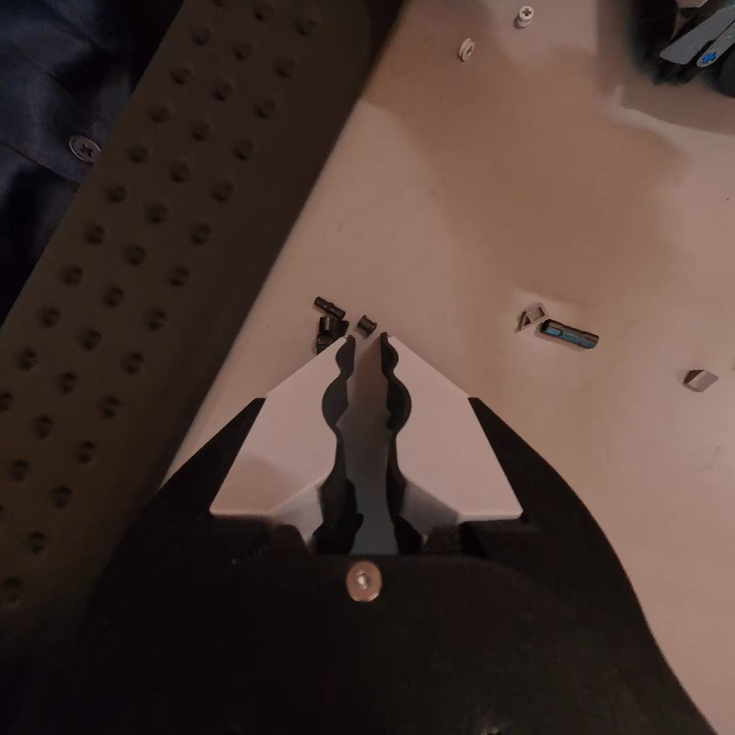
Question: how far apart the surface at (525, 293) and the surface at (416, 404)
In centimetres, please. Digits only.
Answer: 10.2

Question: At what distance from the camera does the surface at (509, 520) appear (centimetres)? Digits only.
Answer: 6.3

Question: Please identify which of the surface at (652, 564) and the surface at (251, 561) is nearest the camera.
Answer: surface at (251, 561)

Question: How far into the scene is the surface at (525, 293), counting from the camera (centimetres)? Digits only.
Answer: 15.4

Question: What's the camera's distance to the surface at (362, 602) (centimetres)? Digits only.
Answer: 4.7

